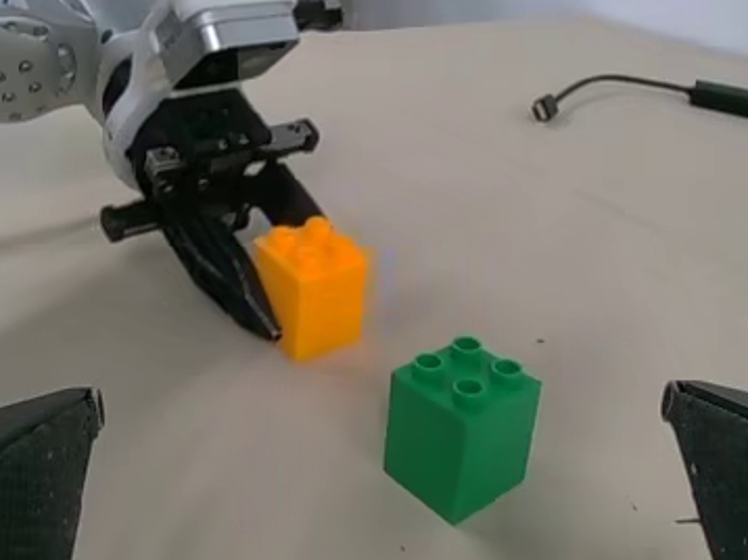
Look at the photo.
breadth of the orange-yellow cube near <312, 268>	3.8 centimetres
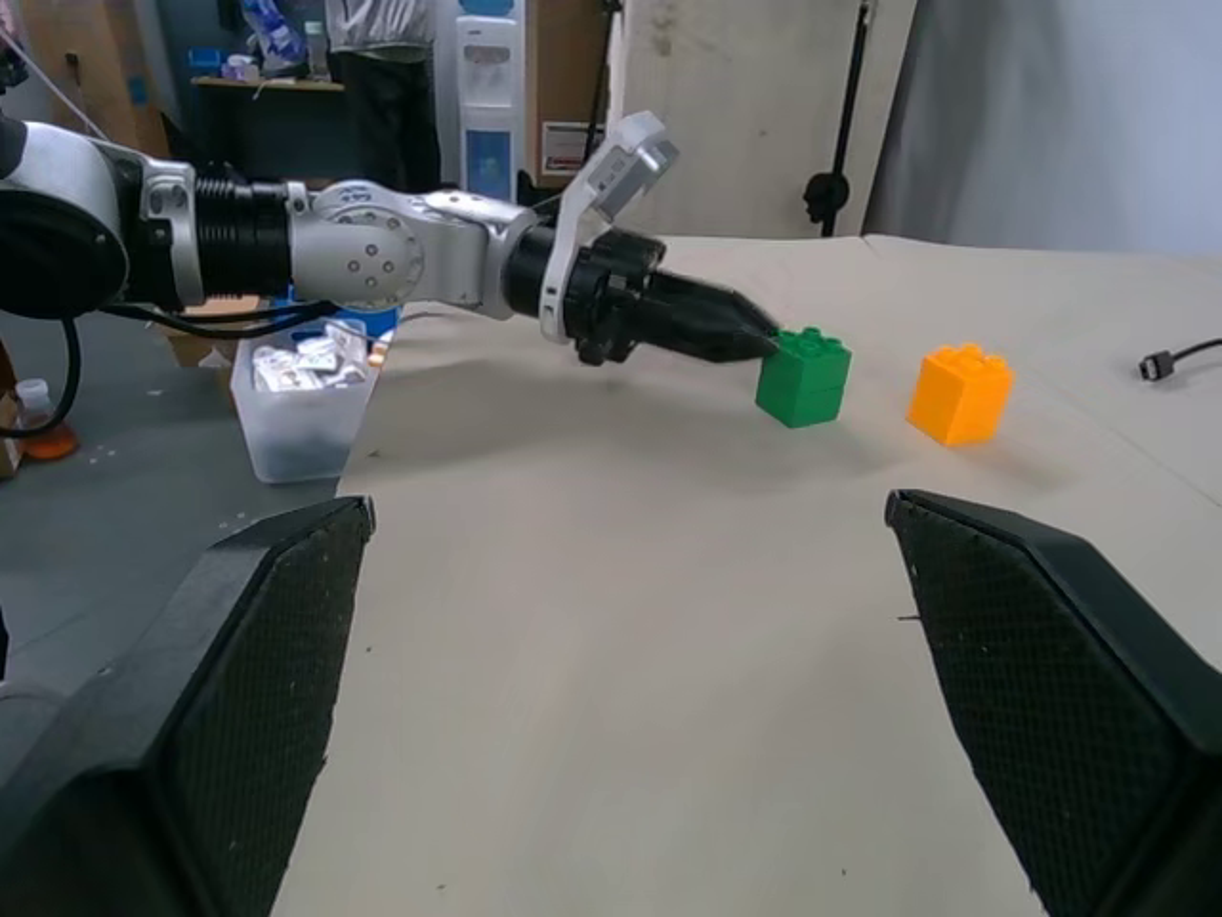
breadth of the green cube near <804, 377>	4.3 centimetres
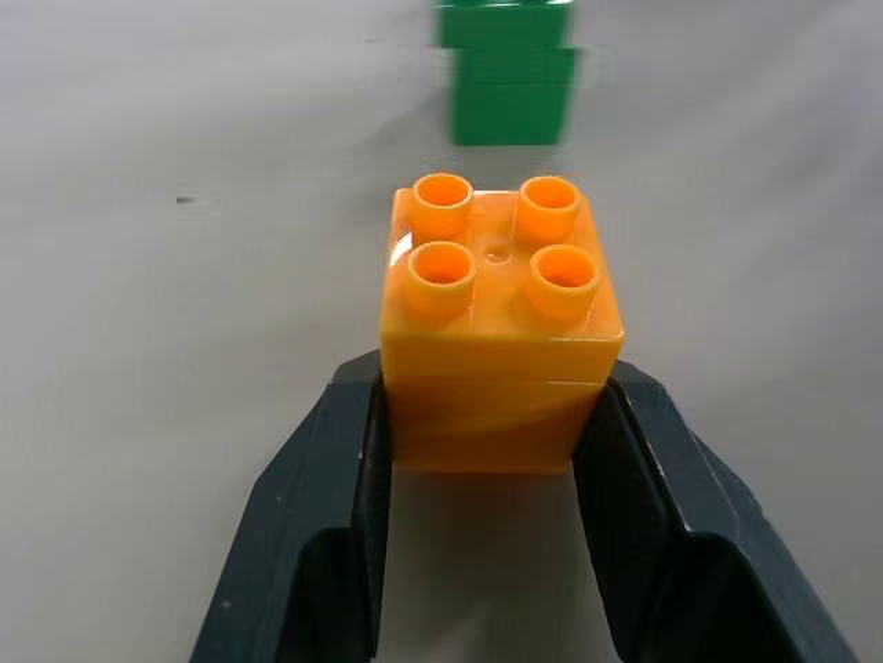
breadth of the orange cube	3.2 centimetres
